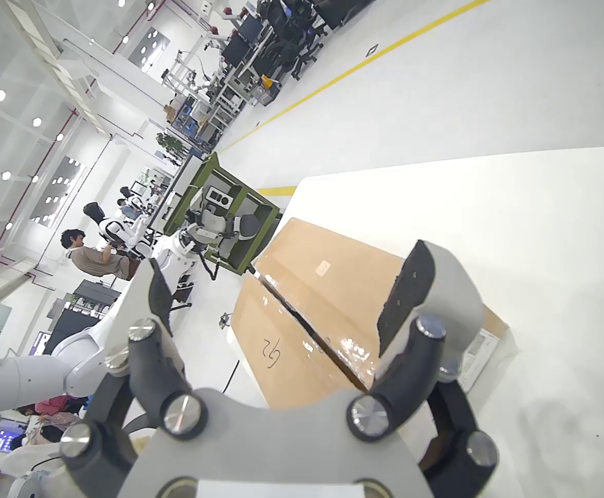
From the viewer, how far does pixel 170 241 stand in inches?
20.83

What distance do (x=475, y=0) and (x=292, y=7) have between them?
3161 mm

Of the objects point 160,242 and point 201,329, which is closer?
point 160,242

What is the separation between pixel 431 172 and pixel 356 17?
4.369m

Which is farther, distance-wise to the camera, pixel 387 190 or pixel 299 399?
pixel 387 190

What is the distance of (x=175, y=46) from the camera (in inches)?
216.32

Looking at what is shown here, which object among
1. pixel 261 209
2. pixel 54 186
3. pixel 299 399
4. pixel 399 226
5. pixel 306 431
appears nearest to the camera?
pixel 306 431

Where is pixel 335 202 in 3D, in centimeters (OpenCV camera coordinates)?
(8.3, -12.2, 66.1)

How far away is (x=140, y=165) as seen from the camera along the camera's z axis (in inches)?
219.30

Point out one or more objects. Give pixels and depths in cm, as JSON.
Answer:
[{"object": "box", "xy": [321, 297], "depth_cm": 31.6}]

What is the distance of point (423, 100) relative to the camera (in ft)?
5.195

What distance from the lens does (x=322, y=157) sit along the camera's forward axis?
7.287 ft

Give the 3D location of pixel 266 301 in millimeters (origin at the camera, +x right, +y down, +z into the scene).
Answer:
(-62, 87, 405)

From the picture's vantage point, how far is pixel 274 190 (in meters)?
2.634

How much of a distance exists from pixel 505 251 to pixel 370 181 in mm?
323

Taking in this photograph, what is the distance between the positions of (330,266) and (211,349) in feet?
6.780

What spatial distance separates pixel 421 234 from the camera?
0.439 meters

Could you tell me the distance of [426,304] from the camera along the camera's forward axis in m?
0.080
